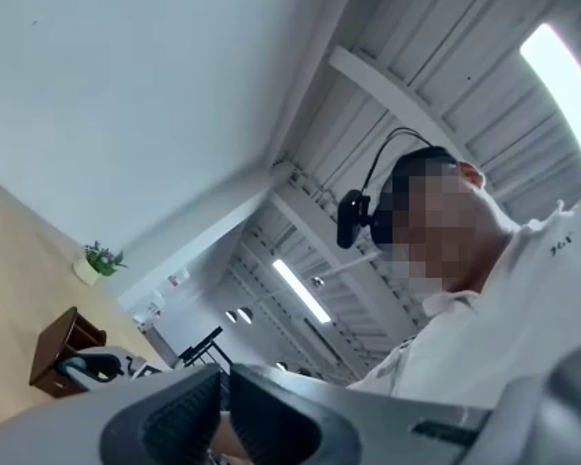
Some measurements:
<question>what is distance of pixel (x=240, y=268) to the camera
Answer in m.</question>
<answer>Around 4.44 m</answer>
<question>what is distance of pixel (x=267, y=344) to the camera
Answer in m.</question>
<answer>Around 4.25 m</answer>
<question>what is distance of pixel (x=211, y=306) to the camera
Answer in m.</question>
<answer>Around 4.16 m</answer>
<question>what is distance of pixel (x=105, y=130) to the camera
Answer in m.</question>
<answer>Around 0.59 m</answer>
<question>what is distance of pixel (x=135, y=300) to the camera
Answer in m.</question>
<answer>Around 1.44 m</answer>
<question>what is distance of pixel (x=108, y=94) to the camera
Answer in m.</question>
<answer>Around 0.50 m</answer>
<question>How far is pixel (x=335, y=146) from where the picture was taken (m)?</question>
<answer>Around 1.95 m</answer>
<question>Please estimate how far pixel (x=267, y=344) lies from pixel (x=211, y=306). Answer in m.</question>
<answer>Around 1.56 m</answer>
